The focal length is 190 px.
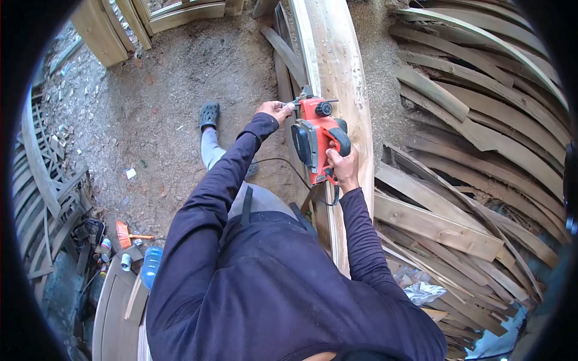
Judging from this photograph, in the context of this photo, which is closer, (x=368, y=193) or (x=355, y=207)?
(x=355, y=207)

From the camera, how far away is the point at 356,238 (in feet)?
1.39

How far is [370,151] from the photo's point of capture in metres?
0.67

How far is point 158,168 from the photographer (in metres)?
1.03

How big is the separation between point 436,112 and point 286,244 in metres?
1.54

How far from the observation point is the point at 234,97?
1.04 meters

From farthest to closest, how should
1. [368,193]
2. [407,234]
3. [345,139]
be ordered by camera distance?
[407,234]
[368,193]
[345,139]

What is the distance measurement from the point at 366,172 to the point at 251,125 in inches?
19.08

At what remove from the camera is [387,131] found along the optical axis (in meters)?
1.49

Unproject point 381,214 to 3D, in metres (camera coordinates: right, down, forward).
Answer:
(0.689, 0.217, 1.382)

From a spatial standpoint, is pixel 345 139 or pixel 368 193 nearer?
pixel 345 139

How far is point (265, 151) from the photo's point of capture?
1295 millimetres

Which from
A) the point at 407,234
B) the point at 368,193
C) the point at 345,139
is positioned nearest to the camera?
the point at 345,139

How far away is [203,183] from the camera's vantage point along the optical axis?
327mm

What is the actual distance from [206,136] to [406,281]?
1991 millimetres

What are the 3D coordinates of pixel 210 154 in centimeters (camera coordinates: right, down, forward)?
(-39.2, -15.0, 77.6)

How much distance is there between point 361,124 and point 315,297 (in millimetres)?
591

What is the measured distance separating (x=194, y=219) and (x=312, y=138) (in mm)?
340

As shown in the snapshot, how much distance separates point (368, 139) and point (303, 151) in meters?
0.31

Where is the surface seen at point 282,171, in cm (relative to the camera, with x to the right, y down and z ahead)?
(-9.9, -11.9, 140.6)

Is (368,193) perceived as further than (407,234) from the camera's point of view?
No

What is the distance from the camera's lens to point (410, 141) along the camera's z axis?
153.7 cm

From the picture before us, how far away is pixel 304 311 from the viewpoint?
178 mm
